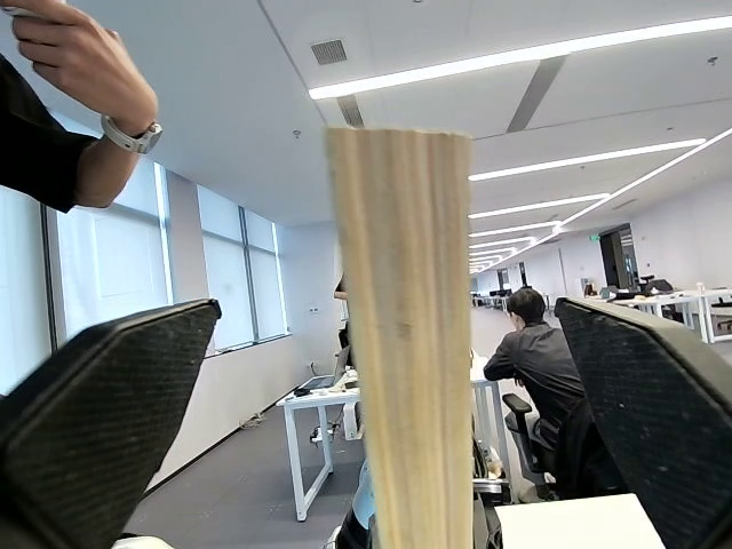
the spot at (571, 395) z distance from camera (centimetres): 149.7
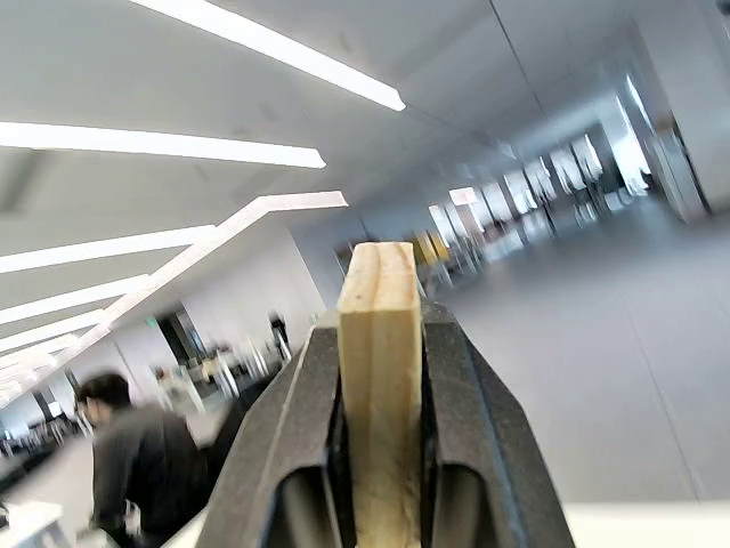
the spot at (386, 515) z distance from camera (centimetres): 6.9
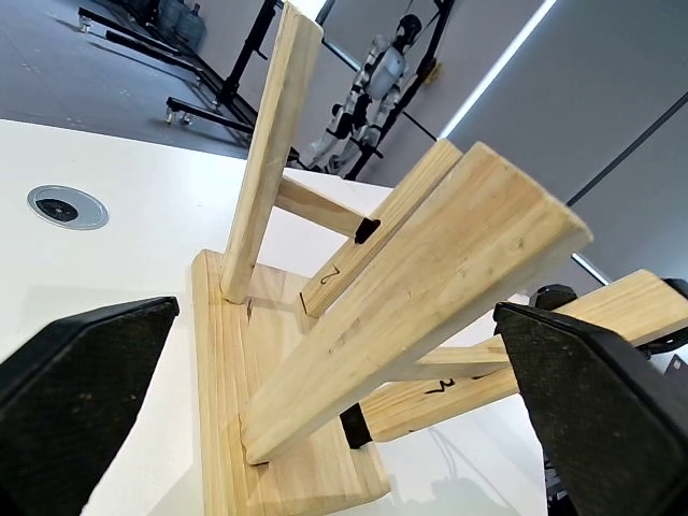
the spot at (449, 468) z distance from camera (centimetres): 35.1
